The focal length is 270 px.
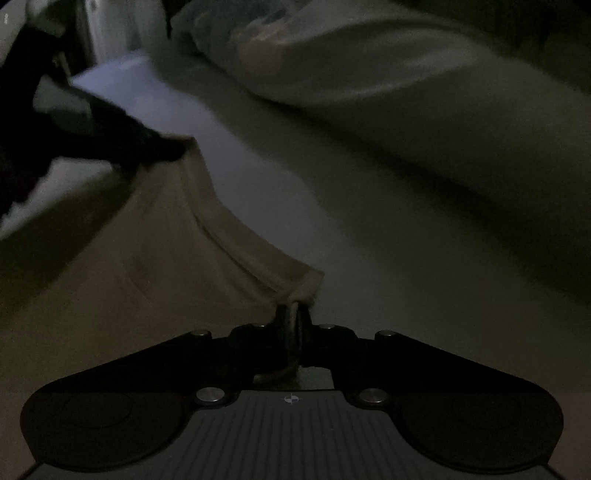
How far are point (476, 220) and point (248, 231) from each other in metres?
0.169

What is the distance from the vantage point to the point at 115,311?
0.409ft

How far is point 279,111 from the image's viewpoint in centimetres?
25.2

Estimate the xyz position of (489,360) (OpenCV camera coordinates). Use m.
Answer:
(0.116, 0.067, 0.118)

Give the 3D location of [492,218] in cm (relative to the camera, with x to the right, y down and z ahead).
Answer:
(16.4, -2.1, 17.9)

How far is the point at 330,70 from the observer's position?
205mm

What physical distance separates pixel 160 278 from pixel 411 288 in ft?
0.460

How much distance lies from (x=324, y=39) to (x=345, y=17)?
0.030 meters

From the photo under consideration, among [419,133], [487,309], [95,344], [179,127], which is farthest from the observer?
[179,127]

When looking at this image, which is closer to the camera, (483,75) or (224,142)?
(483,75)

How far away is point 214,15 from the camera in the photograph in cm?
30.3

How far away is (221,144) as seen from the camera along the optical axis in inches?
8.59

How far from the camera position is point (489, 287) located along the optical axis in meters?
0.145

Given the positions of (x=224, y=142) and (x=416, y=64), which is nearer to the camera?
(x=416, y=64)

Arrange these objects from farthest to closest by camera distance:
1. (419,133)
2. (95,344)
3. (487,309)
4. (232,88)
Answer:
(232,88), (419,133), (487,309), (95,344)

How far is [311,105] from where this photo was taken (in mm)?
229

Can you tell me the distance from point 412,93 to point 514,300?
0.165 metres

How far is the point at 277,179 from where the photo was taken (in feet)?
0.633

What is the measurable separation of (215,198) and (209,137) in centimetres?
8.6

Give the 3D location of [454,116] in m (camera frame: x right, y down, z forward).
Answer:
(0.117, -0.091, 0.155)

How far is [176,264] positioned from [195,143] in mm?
126

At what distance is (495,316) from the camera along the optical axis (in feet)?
0.438

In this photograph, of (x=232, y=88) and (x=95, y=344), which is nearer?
(x=95, y=344)
